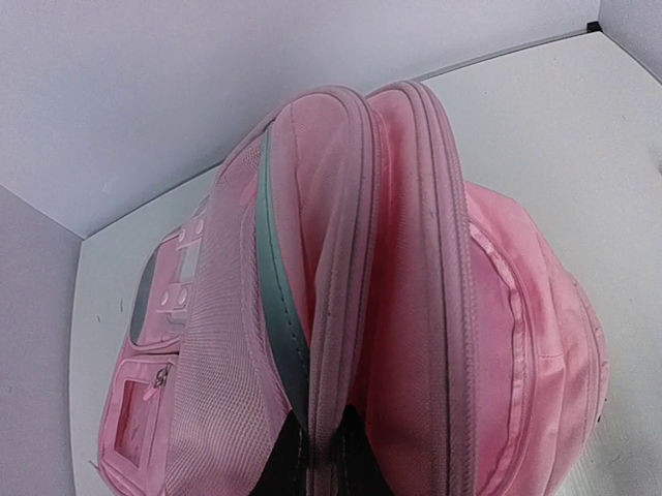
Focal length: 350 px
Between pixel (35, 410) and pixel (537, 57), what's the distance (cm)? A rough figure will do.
Roughly 100 centimetres in a straight line.
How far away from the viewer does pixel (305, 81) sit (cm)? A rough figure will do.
Around 49 centimetres.
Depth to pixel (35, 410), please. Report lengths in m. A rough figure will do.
About 0.40 metres from the camera.
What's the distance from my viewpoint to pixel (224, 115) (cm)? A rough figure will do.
Around 51 centimetres.
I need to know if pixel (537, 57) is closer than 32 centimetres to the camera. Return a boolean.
False
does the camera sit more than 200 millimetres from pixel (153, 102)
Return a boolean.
True
